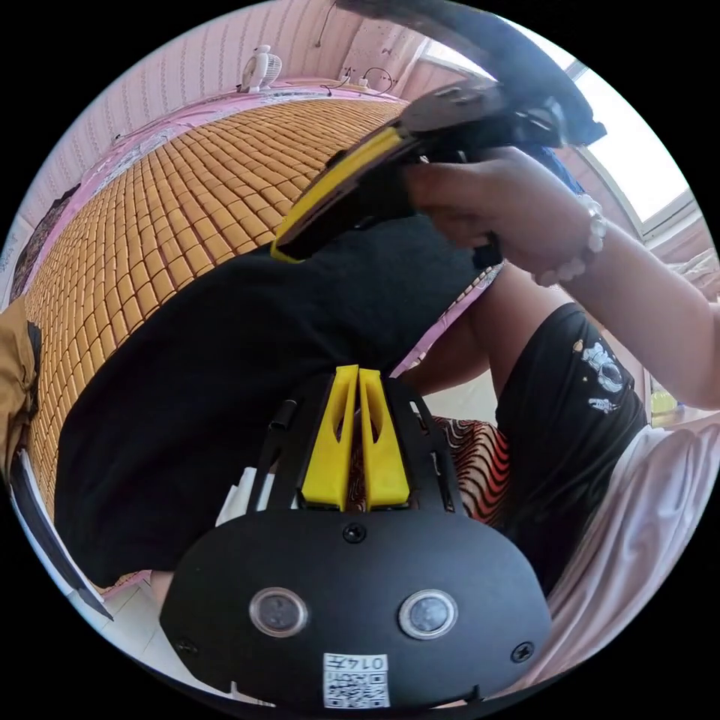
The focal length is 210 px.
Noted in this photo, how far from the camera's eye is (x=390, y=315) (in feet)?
0.609

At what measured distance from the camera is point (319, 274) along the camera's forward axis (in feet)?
0.573

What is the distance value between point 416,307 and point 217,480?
0.231 meters

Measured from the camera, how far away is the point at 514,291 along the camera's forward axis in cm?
26.6

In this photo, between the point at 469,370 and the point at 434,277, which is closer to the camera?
the point at 434,277

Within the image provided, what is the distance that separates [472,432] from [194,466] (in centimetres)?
28.5

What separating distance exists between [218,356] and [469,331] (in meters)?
0.385

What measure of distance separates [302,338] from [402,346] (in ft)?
0.281

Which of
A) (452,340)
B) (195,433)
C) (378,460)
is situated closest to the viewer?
(378,460)

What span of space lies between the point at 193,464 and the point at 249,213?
0.263 metres

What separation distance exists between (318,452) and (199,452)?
131 mm

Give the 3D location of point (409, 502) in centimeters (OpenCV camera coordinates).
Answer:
(1.5, 4.4, 6.0)

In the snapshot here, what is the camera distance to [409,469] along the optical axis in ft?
0.221

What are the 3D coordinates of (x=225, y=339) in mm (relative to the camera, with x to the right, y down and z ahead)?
(-106, -22, 144)

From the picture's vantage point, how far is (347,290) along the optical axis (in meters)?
0.179

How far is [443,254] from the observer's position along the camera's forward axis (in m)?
0.220

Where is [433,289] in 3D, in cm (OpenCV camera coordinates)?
(7.4, -8.2, 20.5)

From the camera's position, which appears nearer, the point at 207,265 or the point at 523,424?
the point at 207,265

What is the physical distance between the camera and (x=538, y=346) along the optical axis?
0.690 ft

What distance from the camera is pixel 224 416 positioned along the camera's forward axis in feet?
0.448

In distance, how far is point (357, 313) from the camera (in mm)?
177

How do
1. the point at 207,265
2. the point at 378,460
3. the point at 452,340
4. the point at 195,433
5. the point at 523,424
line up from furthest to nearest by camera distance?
the point at 452,340 → the point at 523,424 → the point at 207,265 → the point at 195,433 → the point at 378,460

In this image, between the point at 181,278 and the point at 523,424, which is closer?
the point at 181,278
